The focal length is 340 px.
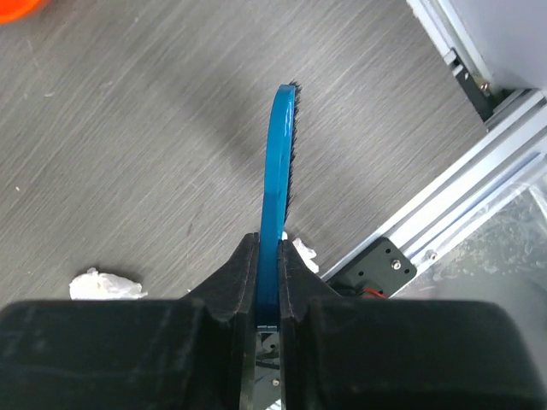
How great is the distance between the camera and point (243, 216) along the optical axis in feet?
1.143

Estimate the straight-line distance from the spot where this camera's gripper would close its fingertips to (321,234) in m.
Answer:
0.225

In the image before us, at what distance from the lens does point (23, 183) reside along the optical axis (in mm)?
309

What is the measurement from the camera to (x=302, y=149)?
33.0 cm

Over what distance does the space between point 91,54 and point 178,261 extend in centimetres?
21.0

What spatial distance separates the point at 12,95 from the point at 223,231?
22.0 cm

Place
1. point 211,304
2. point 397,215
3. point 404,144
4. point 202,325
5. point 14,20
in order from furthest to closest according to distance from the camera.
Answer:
point 397,215, point 404,144, point 14,20, point 211,304, point 202,325

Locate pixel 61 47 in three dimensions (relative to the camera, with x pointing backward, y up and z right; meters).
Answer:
(-0.273, 0.130, -0.176)

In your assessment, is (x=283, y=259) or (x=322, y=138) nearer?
(x=283, y=259)

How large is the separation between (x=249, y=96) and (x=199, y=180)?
9.3cm

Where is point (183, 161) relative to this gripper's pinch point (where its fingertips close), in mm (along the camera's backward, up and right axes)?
(-171, 60, -85)

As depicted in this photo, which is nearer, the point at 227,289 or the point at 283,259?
the point at 227,289

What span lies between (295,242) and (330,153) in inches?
3.99

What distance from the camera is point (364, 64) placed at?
30.8 centimetres

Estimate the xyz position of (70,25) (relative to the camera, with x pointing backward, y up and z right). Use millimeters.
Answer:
(-269, 146, -166)

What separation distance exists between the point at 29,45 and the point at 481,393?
0.356m

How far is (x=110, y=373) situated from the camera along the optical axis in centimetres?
3.0

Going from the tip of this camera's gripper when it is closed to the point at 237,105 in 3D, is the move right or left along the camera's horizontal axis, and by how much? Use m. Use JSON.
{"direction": "left", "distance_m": 0.032}

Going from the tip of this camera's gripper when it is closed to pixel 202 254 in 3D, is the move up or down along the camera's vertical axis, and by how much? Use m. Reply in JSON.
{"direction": "down", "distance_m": 0.036}

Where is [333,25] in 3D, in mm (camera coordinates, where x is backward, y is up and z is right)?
(-293, 159, 52)

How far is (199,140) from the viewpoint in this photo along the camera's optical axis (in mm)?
315

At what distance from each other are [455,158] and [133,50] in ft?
1.087

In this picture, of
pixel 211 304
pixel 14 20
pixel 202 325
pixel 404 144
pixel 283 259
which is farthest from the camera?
pixel 404 144

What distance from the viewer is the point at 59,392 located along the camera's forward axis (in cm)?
2.9

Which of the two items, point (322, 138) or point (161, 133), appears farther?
point (322, 138)

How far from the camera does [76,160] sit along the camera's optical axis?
0.307 m

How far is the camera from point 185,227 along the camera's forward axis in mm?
345
